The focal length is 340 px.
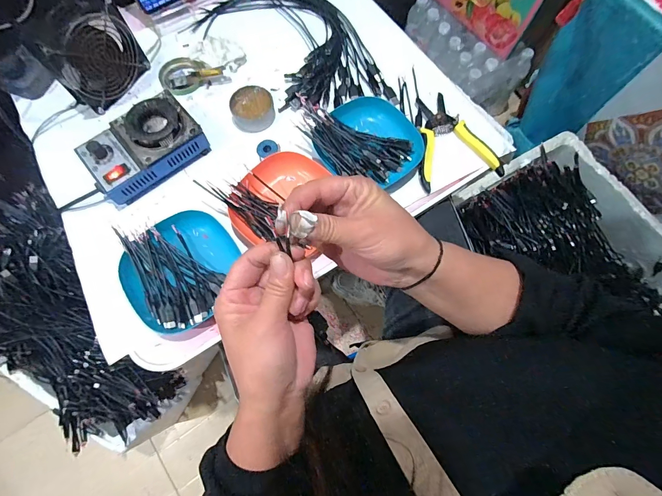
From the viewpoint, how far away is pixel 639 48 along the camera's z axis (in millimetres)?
590

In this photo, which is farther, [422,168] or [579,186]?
[579,186]

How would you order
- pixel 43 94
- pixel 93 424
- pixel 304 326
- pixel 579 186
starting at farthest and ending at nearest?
pixel 579 186
pixel 93 424
pixel 43 94
pixel 304 326

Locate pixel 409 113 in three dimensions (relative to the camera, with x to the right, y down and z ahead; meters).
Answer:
(0.121, -0.207, 0.526)

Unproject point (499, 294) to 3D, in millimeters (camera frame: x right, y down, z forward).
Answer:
(147, 41, 299)

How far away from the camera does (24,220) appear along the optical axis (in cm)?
68.2

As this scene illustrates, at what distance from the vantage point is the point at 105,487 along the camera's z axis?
2.650 ft

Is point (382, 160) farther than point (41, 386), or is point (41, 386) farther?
point (41, 386)

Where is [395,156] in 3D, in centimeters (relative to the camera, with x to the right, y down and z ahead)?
(9.2, -13.1, 49.2)

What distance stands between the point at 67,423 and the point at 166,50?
0.684m

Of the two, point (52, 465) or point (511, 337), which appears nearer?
point (511, 337)

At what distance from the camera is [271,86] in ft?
1.754

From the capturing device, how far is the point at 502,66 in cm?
92.4

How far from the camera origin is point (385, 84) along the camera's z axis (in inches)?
21.15

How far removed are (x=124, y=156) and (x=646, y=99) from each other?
2.911 ft

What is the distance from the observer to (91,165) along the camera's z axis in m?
0.449

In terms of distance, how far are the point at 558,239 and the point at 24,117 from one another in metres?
0.953

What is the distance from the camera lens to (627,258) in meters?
0.766

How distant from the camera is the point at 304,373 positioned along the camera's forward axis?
0.267 m

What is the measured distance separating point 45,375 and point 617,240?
1.242m

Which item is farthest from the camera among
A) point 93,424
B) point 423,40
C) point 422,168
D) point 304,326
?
point 423,40

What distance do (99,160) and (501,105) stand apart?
3.700ft

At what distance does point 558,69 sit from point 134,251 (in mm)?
879
